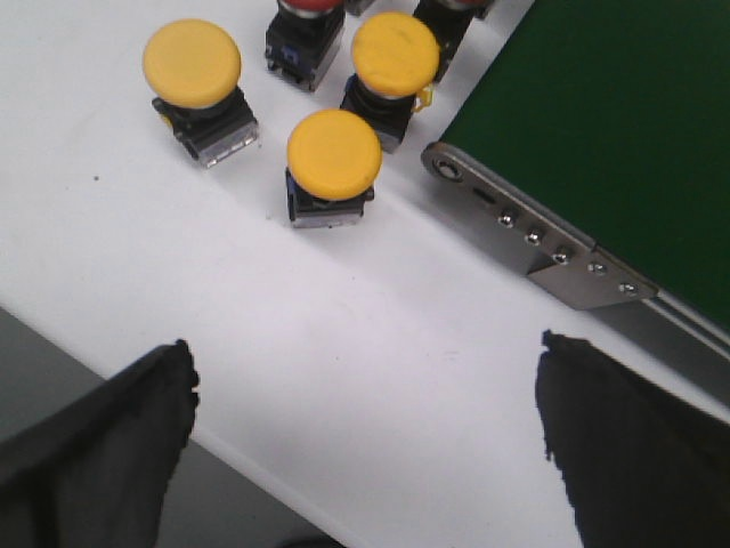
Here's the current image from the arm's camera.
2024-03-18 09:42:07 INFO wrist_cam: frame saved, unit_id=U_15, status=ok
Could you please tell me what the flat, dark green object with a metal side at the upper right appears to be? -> A conveyor belt
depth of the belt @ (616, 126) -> around 248 millimeters
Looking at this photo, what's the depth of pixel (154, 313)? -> around 270 millimeters
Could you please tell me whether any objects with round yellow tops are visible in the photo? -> Yes, there are objects with round yellow tops in view.
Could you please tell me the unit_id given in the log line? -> U_15
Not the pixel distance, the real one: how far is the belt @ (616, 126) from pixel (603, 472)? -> around 195 millimeters
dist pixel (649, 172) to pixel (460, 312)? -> around 110 millimeters
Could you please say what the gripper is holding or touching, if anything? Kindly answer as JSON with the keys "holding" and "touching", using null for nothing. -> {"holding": null, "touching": null}
